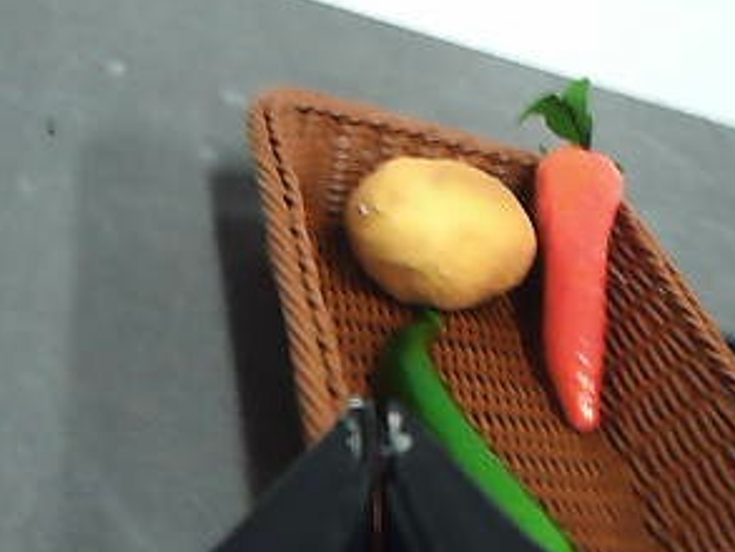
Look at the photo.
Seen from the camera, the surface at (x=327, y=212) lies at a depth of 52 centimeters.
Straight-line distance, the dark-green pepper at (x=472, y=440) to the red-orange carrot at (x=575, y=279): 12 centimeters.
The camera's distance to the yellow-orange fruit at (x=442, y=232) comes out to 45 centimeters.
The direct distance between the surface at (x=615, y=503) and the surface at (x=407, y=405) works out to 9 centimeters.
